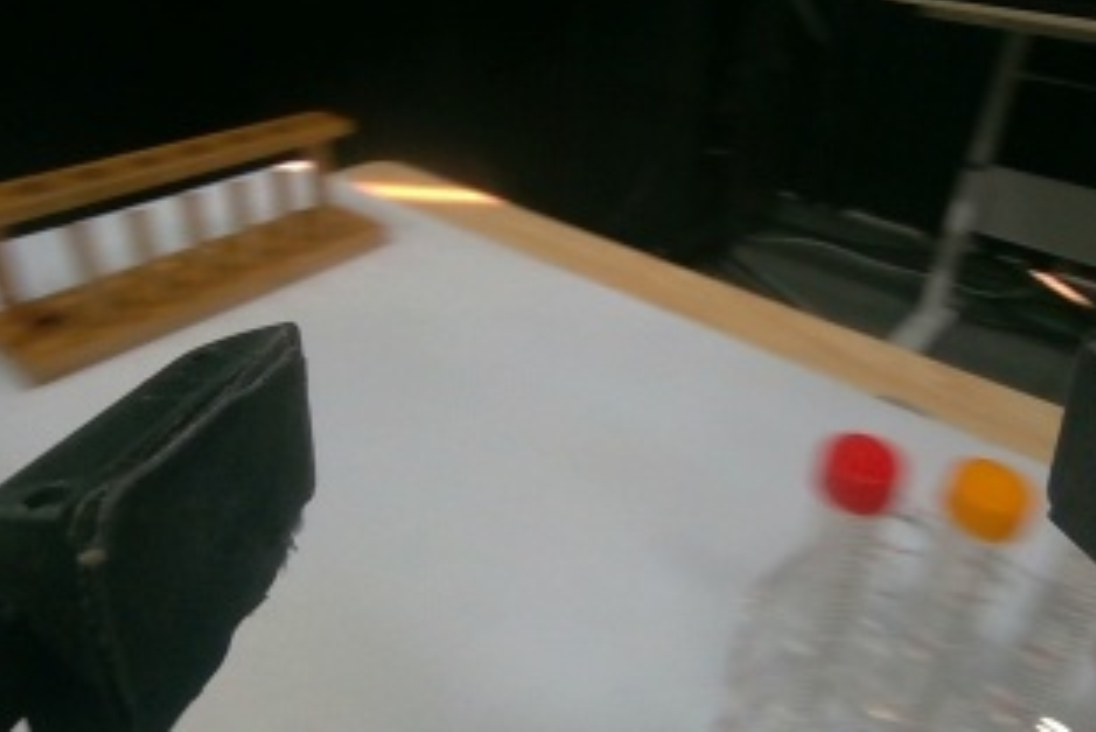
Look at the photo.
In a per-half count of items, which half's total, right or left, does the red cap at [856, 474] add to?
Right.

If the camera pans steadily, which direction, right or left, keeps the orange cap at [985, 495] in view the longest?
Right.

Panning which way, right or left, would bring the red cap at [856, 474] through the centre of the view before it exits?
Right.

